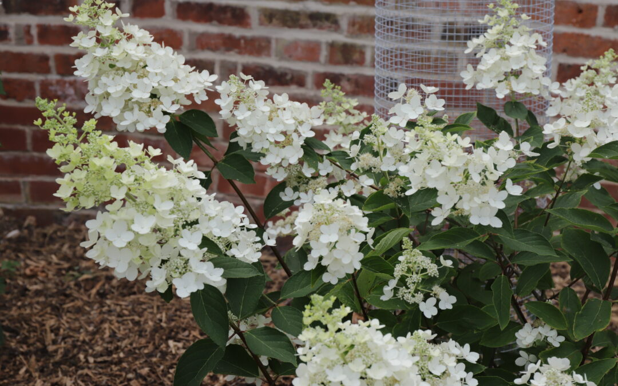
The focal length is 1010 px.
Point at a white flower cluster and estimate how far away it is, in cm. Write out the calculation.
Location: (146, 210)
Opposite edges: (39, 123), (256, 261)
Apparent size = sqrt((256 - 39)**2 + (261 - 123)**2) = 257 px
True size ~ 29.2 cm
Distance from the camera = focal length * true size / apparent size = 1010 * 29.2 / 257 = 114.8 cm
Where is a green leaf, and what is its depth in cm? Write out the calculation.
Location: (583, 218)
Opposite edges: (545, 209), (613, 227)
Apparent size = sqrt((613 - 545)**2 + (227 - 209)**2) = 70 px
True size ~ 9.2 cm
Distance from the camera = focal length * true size / apparent size = 1010 * 9.2 / 70 = 132.7 cm
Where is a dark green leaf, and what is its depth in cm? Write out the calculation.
Location: (210, 313)
Opposite edges: (203, 285), (223, 346)
Apparent size = sqrt((223 - 203)**2 + (346 - 285)**2) = 64 px
True size ~ 7.6 cm
Distance from the camera = focal length * true size / apparent size = 1010 * 7.6 / 64 = 119.9 cm
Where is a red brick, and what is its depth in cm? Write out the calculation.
Location: (298, 19)
Opposite edges: (260, 16), (339, 22)
Apparent size = sqrt((339 - 260)**2 + (22 - 16)**2) = 79 px
True size ~ 17.2 cm
Distance from the camera = focal length * true size / apparent size = 1010 * 17.2 / 79 = 219.9 cm
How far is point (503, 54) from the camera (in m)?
1.473
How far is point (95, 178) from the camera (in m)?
1.141
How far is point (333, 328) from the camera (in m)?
1.029
